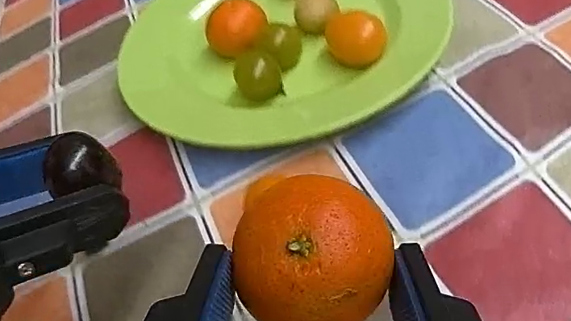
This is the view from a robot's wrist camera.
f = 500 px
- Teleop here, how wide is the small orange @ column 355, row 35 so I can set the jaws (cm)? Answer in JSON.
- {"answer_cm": 3.4}
